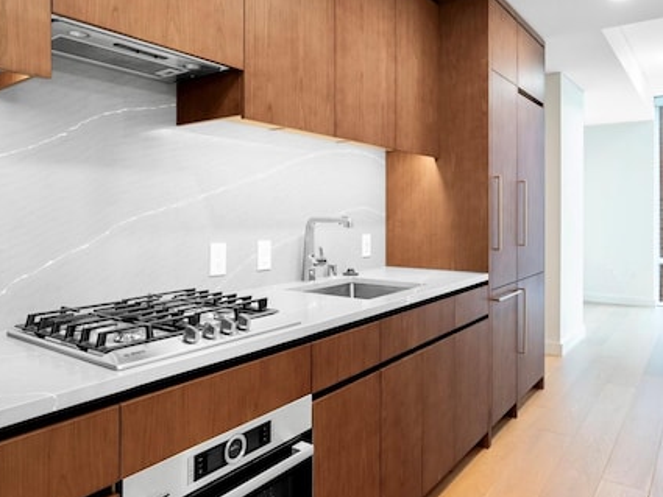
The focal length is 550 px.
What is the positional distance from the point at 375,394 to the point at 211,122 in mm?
1168

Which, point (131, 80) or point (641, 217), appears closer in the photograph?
point (131, 80)

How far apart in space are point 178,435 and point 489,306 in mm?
2129

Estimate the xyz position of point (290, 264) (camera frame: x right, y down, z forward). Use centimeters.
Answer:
(-19, 7, 251)

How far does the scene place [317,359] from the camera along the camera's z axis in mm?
1647

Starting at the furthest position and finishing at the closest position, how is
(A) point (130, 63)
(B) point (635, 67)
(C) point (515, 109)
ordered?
(B) point (635, 67) → (C) point (515, 109) → (A) point (130, 63)

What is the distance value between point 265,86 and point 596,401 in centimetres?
321

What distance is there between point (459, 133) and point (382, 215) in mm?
640

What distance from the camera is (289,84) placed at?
6.33ft

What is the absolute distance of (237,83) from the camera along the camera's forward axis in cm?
176

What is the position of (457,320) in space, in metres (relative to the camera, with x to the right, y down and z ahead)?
(0.59, 0.33, 2.60)

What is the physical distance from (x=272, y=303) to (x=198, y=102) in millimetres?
750

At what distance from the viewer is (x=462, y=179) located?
3.02 meters

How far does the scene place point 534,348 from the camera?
3.81 m

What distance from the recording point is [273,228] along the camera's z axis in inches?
94.8

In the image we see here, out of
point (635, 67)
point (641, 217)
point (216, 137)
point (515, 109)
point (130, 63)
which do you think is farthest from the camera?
point (641, 217)

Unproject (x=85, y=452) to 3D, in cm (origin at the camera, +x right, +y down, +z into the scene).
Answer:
(-46, 38, 104)

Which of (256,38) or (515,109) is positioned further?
(515,109)

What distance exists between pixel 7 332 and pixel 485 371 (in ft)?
7.48

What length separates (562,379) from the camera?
428 cm

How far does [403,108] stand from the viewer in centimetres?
267

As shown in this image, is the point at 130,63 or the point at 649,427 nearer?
the point at 130,63

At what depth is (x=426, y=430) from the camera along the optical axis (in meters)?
2.31
